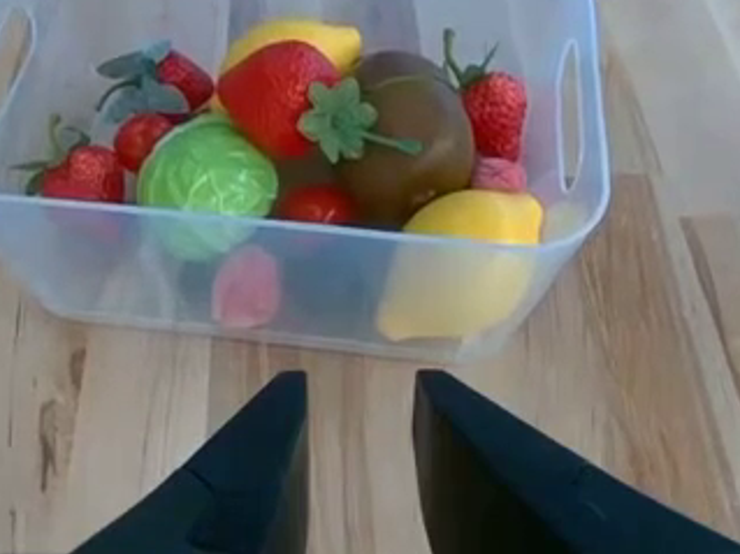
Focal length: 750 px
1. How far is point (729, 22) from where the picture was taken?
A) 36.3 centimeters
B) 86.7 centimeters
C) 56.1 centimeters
A
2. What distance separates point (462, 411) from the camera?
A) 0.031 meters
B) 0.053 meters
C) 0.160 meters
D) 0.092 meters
D
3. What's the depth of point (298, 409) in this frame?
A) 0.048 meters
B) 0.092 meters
B
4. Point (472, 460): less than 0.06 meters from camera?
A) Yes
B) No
B
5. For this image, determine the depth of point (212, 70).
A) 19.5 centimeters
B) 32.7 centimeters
B
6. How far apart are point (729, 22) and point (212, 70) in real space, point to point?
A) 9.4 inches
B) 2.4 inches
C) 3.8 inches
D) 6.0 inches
A
